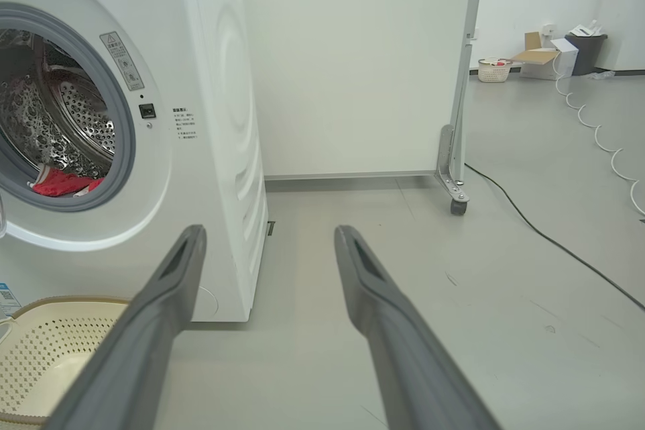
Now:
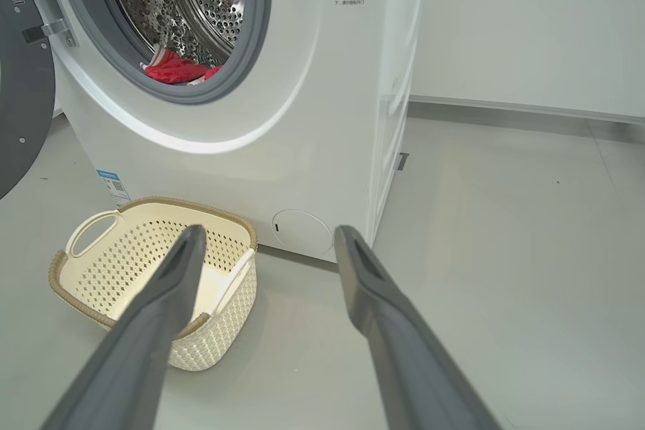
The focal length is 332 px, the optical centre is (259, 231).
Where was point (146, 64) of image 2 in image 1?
[33, 183]
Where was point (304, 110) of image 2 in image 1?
[172, 207]
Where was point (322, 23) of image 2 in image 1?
[172, 149]
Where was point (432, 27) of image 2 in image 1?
[270, 126]
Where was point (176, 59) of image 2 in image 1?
[60, 175]
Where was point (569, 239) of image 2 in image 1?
[393, 266]
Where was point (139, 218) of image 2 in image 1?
[34, 321]
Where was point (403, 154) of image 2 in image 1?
[271, 222]
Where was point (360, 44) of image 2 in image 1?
[201, 161]
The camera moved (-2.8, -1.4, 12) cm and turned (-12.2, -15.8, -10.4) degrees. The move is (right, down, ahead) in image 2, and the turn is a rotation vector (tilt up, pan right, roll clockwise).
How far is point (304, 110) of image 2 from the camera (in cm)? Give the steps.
Same point in image 1: (172, 207)
Lens distortion: small
With the camera's turn undone = (172, 207) rotated by (12.2, 15.8, 10.4) degrees = (276, 128)
Disparity in x = 276 - 304 = -28 px
Pixels from centre = 276 - 259 = 17 px
Depth = (focal length * move right - pixels from centre * move ahead) / disparity = (332 * (-2.8) - 17 * 12) / (-28) = (-929.6 - 204) / (-28) = -1133.6 / (-28) = 40.5 cm
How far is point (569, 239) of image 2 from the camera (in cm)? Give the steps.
Same point in image 1: (393, 266)
Lens distortion: too large to triangulate
Depth by eye: about 59.0 cm
